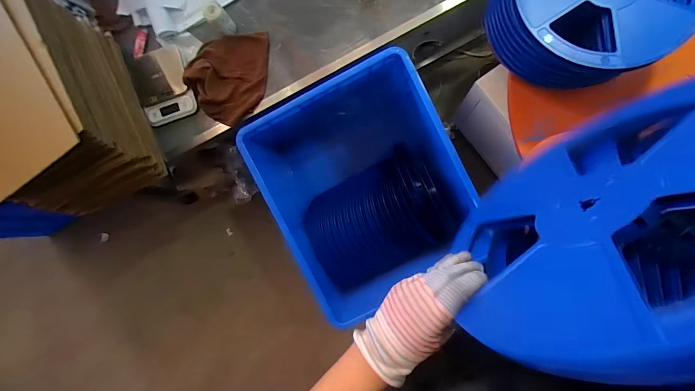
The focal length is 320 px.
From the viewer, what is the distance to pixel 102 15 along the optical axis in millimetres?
899

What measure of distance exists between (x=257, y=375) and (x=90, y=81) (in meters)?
1.33

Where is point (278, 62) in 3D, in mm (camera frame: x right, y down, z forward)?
(-185, -355, 855)

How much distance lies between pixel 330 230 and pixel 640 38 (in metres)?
0.80

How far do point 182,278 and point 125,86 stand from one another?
822 mm

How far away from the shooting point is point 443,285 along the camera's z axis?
32.3cm

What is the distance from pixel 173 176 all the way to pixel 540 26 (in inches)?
49.51

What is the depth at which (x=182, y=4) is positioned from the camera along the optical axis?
0.88 m

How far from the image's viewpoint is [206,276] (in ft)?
4.50

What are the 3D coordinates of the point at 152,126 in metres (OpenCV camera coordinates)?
(-0.517, -0.183, 0.848)

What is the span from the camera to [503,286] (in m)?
0.30

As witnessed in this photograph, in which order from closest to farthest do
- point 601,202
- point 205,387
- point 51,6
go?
point 601,202, point 51,6, point 205,387

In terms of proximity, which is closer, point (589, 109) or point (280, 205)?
point (589, 109)

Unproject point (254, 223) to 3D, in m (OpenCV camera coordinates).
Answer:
(-0.393, 0.119, 1.345)

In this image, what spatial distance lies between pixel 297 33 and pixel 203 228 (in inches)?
32.70

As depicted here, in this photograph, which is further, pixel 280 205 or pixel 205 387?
pixel 205 387

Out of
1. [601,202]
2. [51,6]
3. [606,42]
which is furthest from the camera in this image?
[51,6]

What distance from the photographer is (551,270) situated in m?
0.28

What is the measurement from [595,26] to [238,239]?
1285 millimetres

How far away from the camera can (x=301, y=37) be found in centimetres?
84.9

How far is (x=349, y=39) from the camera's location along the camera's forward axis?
0.86m

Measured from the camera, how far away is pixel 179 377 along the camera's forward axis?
4.277 ft

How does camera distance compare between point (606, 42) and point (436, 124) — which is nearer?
point (606, 42)
